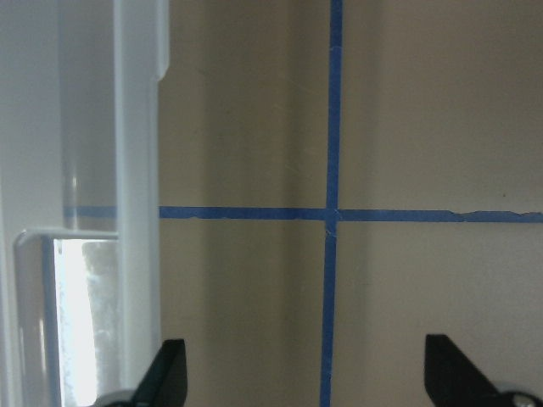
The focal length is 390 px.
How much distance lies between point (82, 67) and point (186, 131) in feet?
0.313

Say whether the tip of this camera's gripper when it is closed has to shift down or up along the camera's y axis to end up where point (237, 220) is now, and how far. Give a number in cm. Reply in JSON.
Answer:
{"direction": "up", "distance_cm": 4.4}

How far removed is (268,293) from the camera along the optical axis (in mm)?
341

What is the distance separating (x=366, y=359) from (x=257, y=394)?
0.102 metres

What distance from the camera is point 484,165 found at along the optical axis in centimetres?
33.8

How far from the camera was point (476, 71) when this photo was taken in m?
0.329

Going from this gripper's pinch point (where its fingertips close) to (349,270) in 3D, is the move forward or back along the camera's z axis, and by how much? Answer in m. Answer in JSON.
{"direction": "forward", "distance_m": 0.182}

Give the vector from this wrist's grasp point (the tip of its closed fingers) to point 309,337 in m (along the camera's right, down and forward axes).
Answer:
(0.020, 0.061, 0.187)

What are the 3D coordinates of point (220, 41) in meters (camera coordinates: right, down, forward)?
(-0.043, -0.131, 0.318)

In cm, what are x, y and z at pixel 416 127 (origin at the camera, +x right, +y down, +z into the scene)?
(12.0, -6.4, 33.2)

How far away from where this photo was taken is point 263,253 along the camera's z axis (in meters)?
0.337

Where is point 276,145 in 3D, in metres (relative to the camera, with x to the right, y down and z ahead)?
(0.002, -0.048, 0.328)

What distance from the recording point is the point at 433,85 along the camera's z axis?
1.078 ft

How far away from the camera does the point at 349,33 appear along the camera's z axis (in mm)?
322

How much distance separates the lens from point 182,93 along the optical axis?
0.321 m

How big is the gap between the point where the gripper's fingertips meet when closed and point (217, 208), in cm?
18.9

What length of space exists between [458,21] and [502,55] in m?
0.047

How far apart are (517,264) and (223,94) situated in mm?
296

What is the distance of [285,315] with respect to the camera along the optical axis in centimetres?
34.4

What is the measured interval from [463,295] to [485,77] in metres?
0.188

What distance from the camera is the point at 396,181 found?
33.6cm

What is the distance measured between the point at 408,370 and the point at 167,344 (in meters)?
0.286
